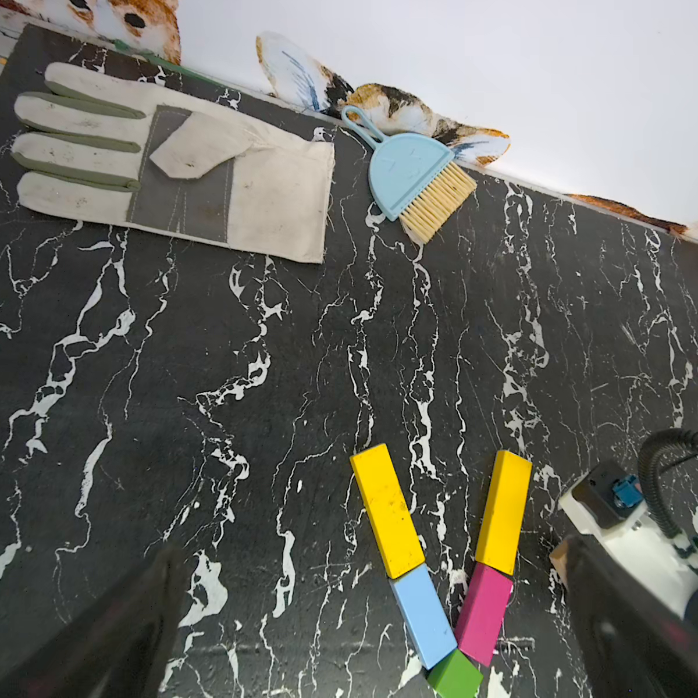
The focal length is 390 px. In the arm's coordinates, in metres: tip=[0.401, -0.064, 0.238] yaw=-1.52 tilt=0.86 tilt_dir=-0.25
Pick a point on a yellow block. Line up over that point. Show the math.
Yellow block: pixel (388, 515)
Going straight down, the gripper lands at: (284, 514)
Error right in the picture ≈ 0.077 m
Error up in the picture ≈ -0.002 m
Picture right, in the arm's axes = (cos(yaw), sin(yaw)) = (cos(-1.52), sin(-1.52)) = (0.051, -0.999)
Picture up, in the arm's axes = (-sin(yaw), cos(yaw)) = (0.999, 0.051)
Move = error right × picture right + error up × picture up = 0.077 × (0.051, -0.999) + (-0.002) × (0.999, 0.051) = (0.002, -0.077) m
Target = tip + move = (0.401, -0.064) + (0.002, -0.077) = (0.403, -0.141) m
Distance to move = √(0.002² + (-0.077)²) = 0.077 m
Lined up already (within 0.02 m)? 0.077 ≥ 0.02, so no
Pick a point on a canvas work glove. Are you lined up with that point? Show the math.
Canvas work glove: pixel (141, 156)
Going straight down, the gripper lands at: (284, 514)
Error right in the picture ≈ -0.140 m
Error up in the picture ≈ 0.266 m
Picture right, in the arm's axes = (cos(yaw), sin(yaw)) = (cos(-1.52), sin(-1.52)) = (0.051, -0.999)
Picture up, in the arm's axes = (-sin(yaw), cos(yaw)) = (0.999, 0.051)
Move = error right × picture right + error up × picture up = -0.140 × (0.051, -0.999) + 0.266 × (0.999, 0.051) = (0.259, 0.153) m
Target = tip + move = (0.401, -0.064) + (0.259, 0.153) = (0.660, 0.089) m
Distance to move = √(0.259² + 0.153²) = 0.301 m
Lined up (within 0.02 m)? 0.301 ≥ 0.02, so no
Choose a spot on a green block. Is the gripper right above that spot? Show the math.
Green block: pixel (455, 677)
Going straight down, the gripper lands at: (284, 514)
Error right in the picture ≈ 0.127 m
Error up in the picture ≈ -0.106 m
Picture right, in the arm's axes = (cos(yaw), sin(yaw)) = (cos(-1.52), sin(-1.52)) = (0.051, -0.999)
Picture up, in the arm's axes = (-sin(yaw), cos(yaw)) = (0.999, 0.051)
Move = error right × picture right + error up × picture up = 0.127 × (0.051, -0.999) + (-0.106) × (0.999, 0.051) = (-0.099, -0.132) m
Target = tip + move = (0.401, -0.064) + (-0.099, -0.132) = (0.302, -0.196) m
Distance to move = √((-0.099)² + (-0.132)²) = 0.165 m
Lined up (within 0.02 m)? 0.165 ≥ 0.02, so no
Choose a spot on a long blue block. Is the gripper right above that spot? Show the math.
Long blue block: pixel (416, 594)
Going straight down, the gripper lands at: (284, 514)
Error right in the picture ≈ 0.098 m
Error up in the picture ≈ -0.054 m
Picture right, in the arm's axes = (cos(yaw), sin(yaw)) = (cos(-1.52), sin(-1.52)) = (0.051, -0.999)
Picture up, in the arm's axes = (-sin(yaw), cos(yaw)) = (0.999, 0.051)
Move = error right × picture right + error up × picture up = 0.098 × (0.051, -0.999) + (-0.054) × (0.999, 0.051) = (-0.049, -0.101) m
Target = tip + move = (0.401, -0.064) + (-0.049, -0.101) = (0.352, -0.165) m
Distance to move = √((-0.049)² + (-0.101)²) = 0.112 m
Lined up (within 0.02 m)? 0.112 ≥ 0.02, so no
